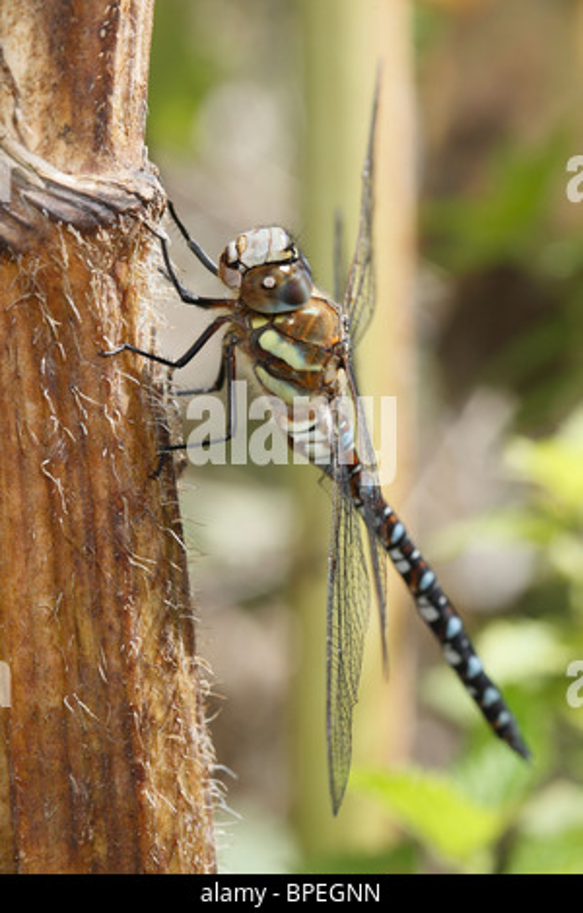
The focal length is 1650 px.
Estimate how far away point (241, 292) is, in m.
0.166
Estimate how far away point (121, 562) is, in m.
0.130
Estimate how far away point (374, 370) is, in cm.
22.7
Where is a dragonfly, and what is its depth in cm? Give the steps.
Pixel: (331, 439)
Opposite edges: (255, 230), (512, 748)
Span in the image = sqrt((512 - 255)**2 + (748 - 230)**2) = 578 px
Actual span ~ 6.0 cm
Depth = focal length * actual span / span in the image = 1650 * 6.0 / 578 = 17.1 cm
